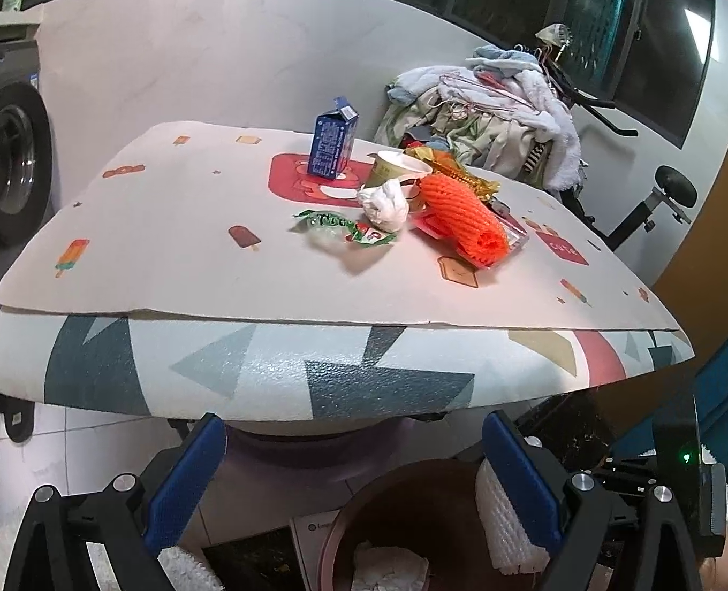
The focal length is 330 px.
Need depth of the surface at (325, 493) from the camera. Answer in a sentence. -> The distance between the lens and the surface at (325, 493) is 56.1cm.
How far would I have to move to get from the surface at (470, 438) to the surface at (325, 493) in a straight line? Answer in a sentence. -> Measured in 3D, the distance from the surface at (470, 438) to the surface at (325, 493) is 39.0cm.
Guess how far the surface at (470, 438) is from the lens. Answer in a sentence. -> The surface at (470, 438) appears at a camera distance of 74.0cm.
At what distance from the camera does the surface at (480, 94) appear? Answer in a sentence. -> The range from the camera to the surface at (480, 94) is 97.2cm.
